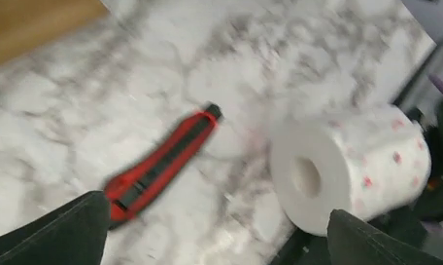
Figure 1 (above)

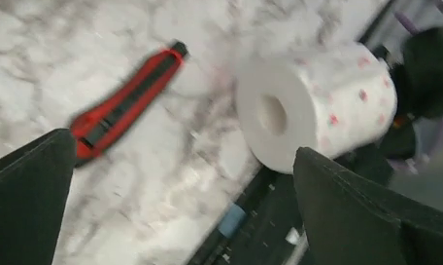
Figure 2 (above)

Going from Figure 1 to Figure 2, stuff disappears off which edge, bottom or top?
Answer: top
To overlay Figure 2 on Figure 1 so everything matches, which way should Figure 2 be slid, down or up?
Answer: down
